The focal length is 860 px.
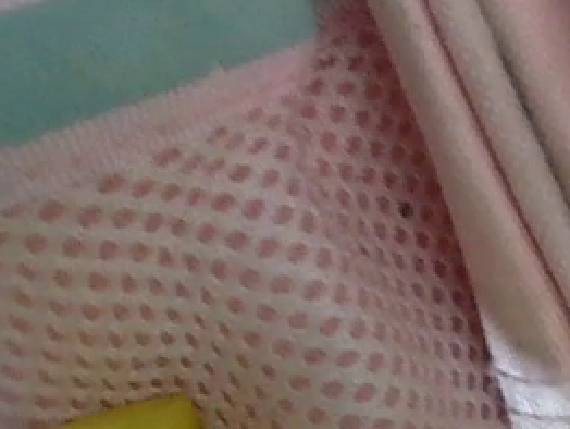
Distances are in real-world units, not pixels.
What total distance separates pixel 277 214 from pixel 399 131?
0.71 inches

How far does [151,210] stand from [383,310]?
0.086 ft

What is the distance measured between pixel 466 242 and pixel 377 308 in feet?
0.041

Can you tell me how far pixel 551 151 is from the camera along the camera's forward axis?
8.9 cm

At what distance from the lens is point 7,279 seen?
8.5 cm

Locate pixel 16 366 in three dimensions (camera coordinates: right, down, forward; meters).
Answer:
(-0.026, 0.014, 0.087)

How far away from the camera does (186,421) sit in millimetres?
88

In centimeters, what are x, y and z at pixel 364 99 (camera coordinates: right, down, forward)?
(0.9, -1.3, 9.3)

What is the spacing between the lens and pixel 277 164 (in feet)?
0.288

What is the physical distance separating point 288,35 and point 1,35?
2.8 centimetres

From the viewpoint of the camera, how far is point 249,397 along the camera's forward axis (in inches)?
3.49

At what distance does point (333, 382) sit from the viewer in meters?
0.087

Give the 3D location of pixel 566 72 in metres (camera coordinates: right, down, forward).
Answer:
(0.030, -0.015, 0.088)

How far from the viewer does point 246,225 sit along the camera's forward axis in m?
0.086

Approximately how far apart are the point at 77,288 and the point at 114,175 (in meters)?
0.011

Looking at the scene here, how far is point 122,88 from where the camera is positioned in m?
0.082

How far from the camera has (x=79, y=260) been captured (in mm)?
84

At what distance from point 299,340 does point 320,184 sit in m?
0.016
